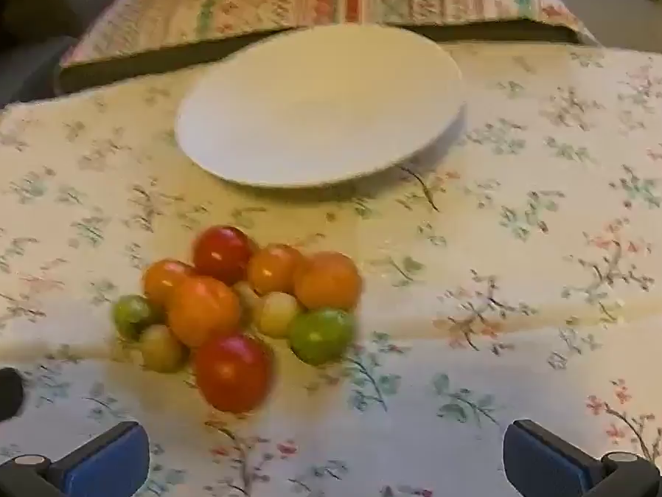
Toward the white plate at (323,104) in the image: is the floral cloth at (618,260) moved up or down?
up
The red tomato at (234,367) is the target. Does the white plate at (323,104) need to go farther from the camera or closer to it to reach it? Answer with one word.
closer
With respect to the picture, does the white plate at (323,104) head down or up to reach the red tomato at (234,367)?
down
